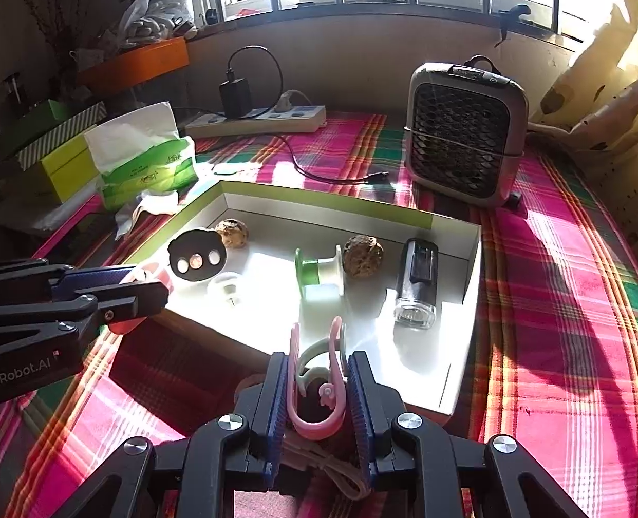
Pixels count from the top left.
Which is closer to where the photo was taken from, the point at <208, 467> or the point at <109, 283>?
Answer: the point at <208, 467>
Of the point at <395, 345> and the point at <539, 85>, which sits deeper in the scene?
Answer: the point at <539, 85>
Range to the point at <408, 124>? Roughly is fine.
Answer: 29 cm
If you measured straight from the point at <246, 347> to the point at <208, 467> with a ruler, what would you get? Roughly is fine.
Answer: 10 cm
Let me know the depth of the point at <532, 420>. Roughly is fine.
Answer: 13 cm
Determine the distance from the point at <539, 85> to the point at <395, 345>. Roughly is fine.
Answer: 57 cm
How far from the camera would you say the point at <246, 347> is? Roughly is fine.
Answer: 15 cm
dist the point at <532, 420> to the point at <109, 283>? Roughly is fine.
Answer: 25 cm
